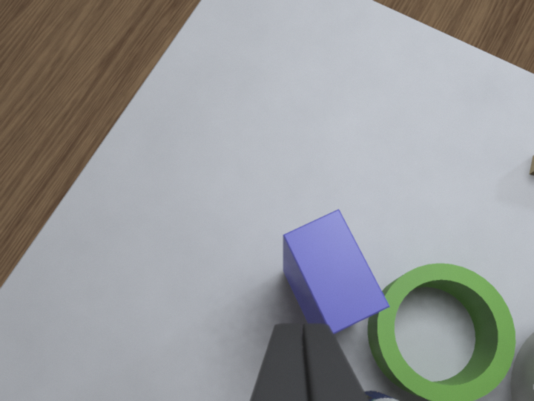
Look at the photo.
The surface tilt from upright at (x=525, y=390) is 8°.
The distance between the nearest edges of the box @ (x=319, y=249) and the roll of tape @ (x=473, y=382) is 0.010 metres.
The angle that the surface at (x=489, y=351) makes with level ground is 90°.
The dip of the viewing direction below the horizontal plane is 74°.
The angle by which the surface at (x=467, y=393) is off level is 0°.
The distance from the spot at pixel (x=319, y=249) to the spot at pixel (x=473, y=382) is 0.172 metres.
